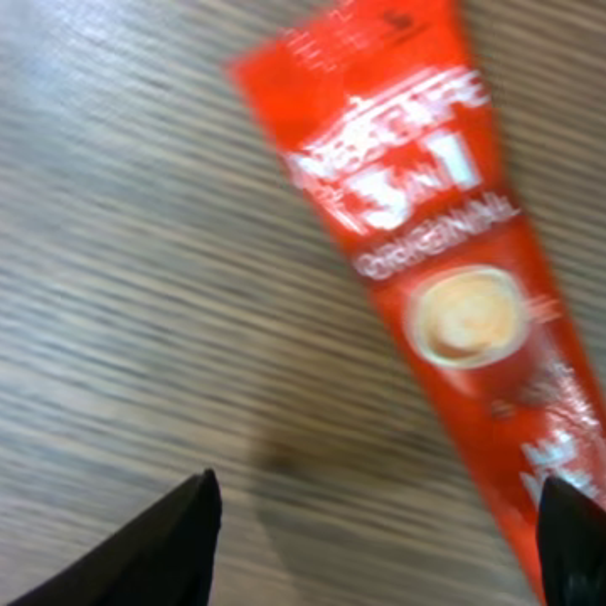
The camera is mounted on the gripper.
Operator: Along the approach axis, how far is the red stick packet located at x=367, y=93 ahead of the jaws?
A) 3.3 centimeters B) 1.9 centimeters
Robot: B)
